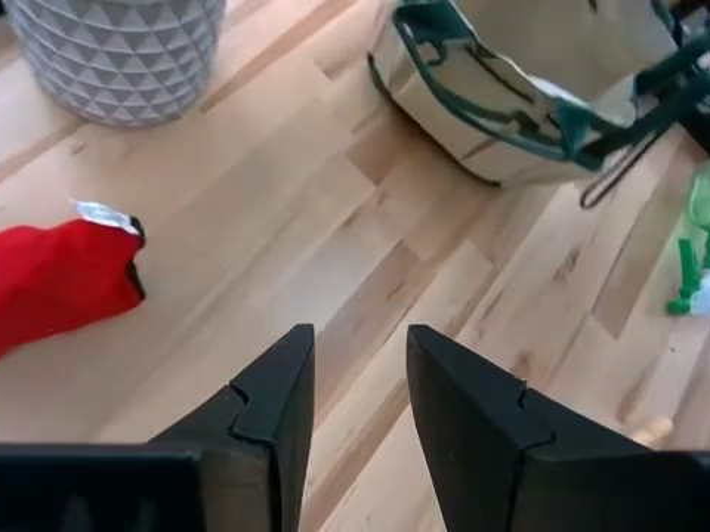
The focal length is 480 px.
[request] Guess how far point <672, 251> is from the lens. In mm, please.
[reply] 536
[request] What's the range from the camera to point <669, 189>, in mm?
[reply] 563
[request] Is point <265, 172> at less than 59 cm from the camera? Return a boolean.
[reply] True
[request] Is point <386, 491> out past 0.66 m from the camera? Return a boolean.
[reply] False
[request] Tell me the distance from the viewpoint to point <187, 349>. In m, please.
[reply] 0.31
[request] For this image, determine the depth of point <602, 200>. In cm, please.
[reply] 51
